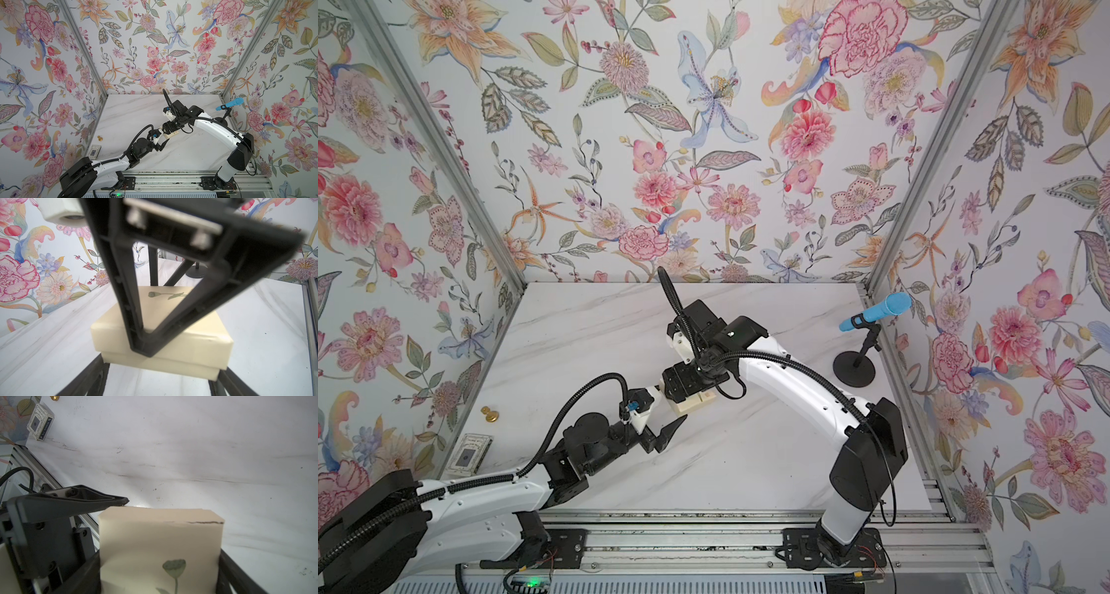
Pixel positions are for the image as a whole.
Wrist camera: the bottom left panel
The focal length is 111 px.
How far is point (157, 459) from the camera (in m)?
0.277
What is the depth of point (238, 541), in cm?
23.9
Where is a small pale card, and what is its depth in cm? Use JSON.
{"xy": [40, 421], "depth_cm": 35.8}
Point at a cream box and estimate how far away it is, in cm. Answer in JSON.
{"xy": [155, 538], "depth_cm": 7.5}
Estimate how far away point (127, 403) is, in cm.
29.0
